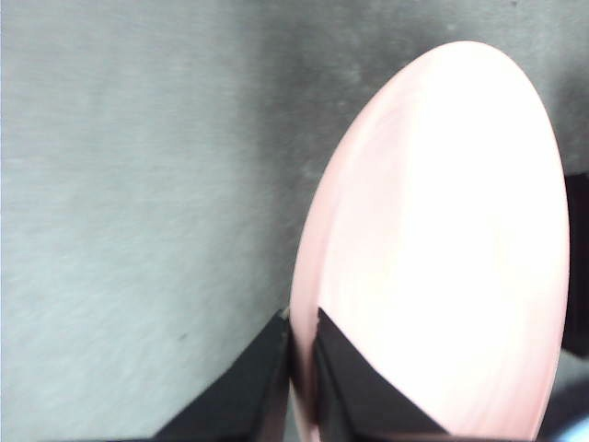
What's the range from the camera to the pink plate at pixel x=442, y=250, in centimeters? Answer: 18.5 centimeters.
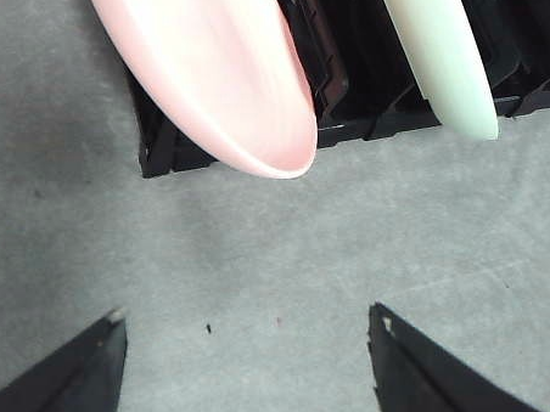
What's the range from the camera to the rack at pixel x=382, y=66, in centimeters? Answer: 35.7 centimeters.
